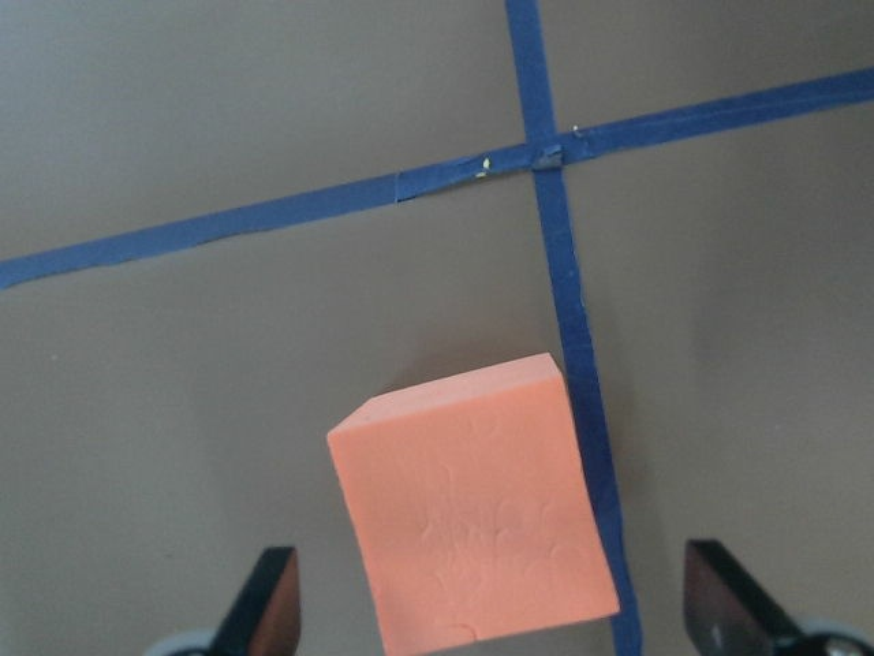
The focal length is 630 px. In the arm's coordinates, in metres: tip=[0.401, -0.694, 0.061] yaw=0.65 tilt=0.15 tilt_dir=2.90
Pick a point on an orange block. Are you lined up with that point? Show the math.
Orange block: pixel (459, 468)
Going straight down, the gripper lands at: (487, 558)
Offset right in the picture ≈ -0.005 m
Offset up in the picture ≈ 0.024 m
Picture right, in the arm's axes = (cos(yaw), sin(yaw)) = (cos(0.65), sin(0.65)) = (0.796, 0.605)
Picture up, in the arm's axes = (-sin(yaw), cos(yaw)) = (-0.605, 0.796)
Move = offset right * picture right + offset up * picture up = -0.005 * (0.796, 0.605) + 0.024 * (-0.605, 0.796) = (-0.018, 0.016) m
Target = tip + move = (0.401, -0.694) + (-0.018, 0.016) = (0.383, -0.678) m
Distance to move = sqrt((-0.018)^2 + 0.016^2) = 0.024 m
Lined up (within 0.02 m)? 0.024 >= 0.02, so no
